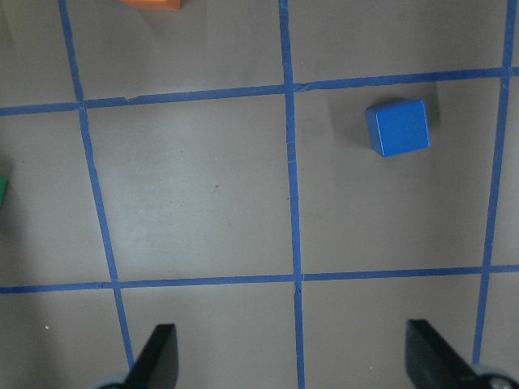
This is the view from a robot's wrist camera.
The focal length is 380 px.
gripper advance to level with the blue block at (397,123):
23.6 cm
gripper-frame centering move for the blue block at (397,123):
12.5 cm to the right / 10.7 cm up
